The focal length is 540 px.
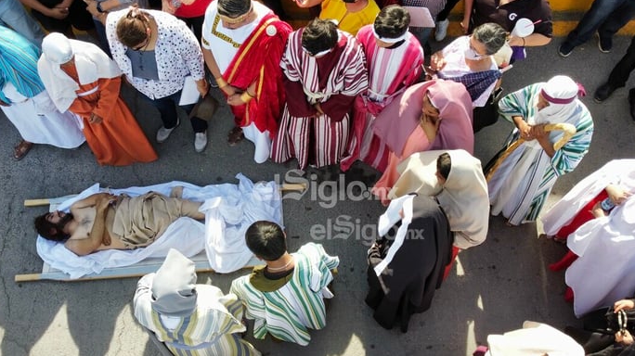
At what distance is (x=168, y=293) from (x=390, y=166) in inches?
80.0

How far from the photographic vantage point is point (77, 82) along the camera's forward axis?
13.7 feet

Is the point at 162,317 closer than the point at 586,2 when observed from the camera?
Yes

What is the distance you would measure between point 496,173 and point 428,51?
5.19ft

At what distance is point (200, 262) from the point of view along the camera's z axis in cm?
451

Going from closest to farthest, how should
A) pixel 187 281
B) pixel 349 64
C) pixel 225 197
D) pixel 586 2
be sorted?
1. pixel 187 281
2. pixel 349 64
3. pixel 225 197
4. pixel 586 2

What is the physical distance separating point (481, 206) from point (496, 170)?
38.7 inches

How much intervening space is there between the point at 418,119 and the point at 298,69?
3.04 feet

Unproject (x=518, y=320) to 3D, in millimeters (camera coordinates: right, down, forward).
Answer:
(1590, 1128, 4330)

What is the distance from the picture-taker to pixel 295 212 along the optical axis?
15.7 feet

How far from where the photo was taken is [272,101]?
174 inches

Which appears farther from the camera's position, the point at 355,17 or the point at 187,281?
the point at 355,17

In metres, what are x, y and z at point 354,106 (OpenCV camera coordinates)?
(0.30, -0.58, 4.39)

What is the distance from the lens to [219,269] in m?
4.38

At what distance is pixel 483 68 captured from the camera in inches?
154

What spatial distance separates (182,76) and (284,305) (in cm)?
199

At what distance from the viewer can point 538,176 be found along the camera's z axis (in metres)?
4.12

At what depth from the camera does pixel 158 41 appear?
3943mm

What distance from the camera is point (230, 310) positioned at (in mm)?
3601

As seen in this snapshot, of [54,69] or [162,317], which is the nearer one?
[162,317]

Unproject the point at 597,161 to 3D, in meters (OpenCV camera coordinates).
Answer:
(2.55, -0.15, 4.98)

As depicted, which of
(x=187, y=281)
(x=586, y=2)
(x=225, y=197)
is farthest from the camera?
(x=586, y=2)

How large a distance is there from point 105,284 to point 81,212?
63 centimetres
